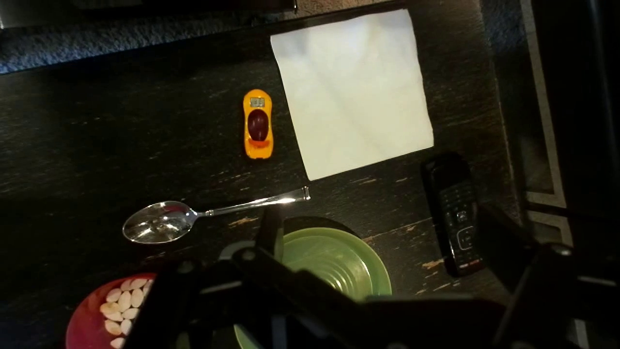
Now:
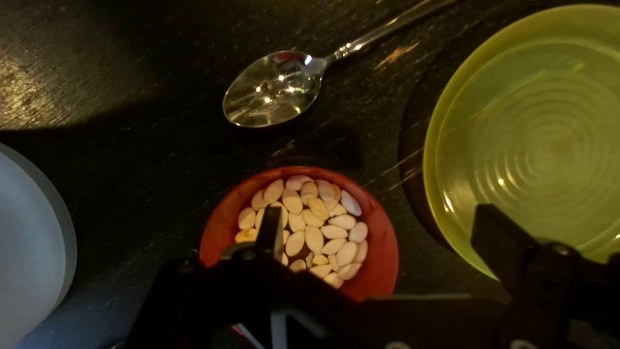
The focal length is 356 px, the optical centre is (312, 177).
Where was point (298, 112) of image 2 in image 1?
[170, 240]
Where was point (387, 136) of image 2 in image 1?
hidden
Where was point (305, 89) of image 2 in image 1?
[179, 228]
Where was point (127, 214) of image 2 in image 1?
[24, 270]
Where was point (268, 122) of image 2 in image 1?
[149, 241]
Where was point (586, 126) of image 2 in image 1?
[339, 289]
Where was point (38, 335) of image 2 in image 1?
out of view
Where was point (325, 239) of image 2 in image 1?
hidden
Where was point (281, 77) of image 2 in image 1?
[165, 217]
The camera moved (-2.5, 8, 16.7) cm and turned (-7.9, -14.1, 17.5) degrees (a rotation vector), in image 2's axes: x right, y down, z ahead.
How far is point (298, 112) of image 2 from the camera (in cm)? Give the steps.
Match in image 1: (170, 240)
Lens distortion: small
Without the rotation = (170, 240) rotated by (7.9, 14.1, -17.5) degrees = (281, 213)
Shift in y = 213 - 112 = 101 px
Pixels from centre = 213 - 177 = 36 px
Depth = (focal length * move down - pixels from centre * move ahead) / shift = (356 * 8 - 36 * 16.7) / 101 = (2848 - 601.2) / 101 = 2246.8 / 101 = 22.2 cm
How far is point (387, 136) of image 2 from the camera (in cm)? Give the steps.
Match in image 1: hidden, so can't triangulate
Estimated depth: about 24.4 cm
